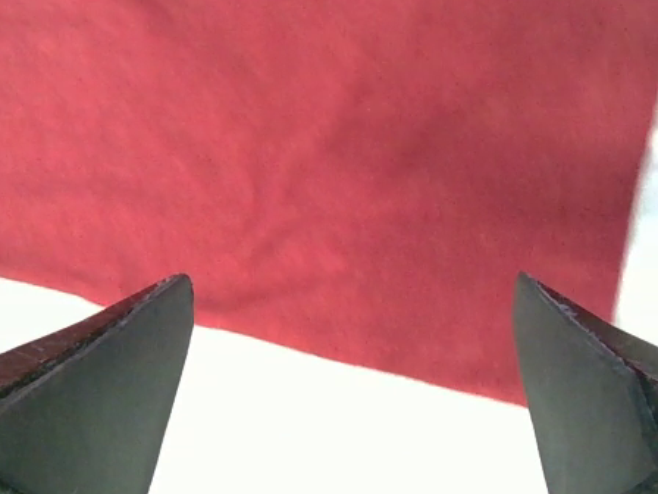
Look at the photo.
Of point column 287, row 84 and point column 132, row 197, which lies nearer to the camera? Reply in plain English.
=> Of the two, point column 287, row 84 and point column 132, row 197, the one nearest the camera is point column 287, row 84.
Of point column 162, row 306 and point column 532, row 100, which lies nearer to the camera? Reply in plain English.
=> Of the two, point column 162, row 306 and point column 532, row 100, the one nearest the camera is point column 162, row 306.
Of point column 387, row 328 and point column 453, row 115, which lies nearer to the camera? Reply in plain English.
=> Of the two, point column 387, row 328 and point column 453, row 115, the one nearest the camera is point column 453, row 115.
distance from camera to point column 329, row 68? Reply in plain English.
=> The distance between the lens and point column 329, row 68 is 18.4 cm.
